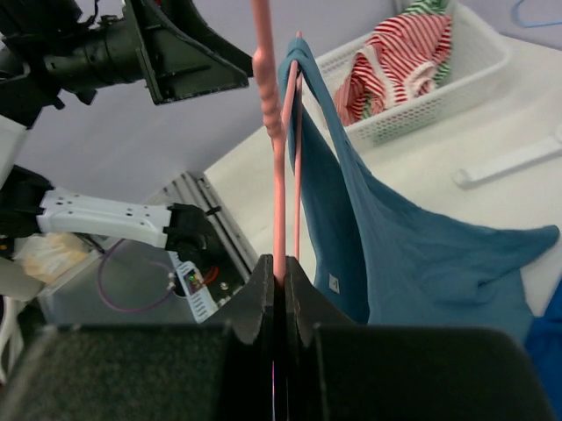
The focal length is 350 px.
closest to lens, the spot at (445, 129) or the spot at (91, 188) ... The spot at (445, 129)
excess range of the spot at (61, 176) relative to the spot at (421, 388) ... 74.3 cm
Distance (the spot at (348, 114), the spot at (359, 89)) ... 5.5 cm
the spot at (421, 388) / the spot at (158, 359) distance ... 2.4 cm
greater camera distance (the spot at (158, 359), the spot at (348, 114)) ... The spot at (348, 114)
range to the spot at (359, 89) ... 70.2 cm
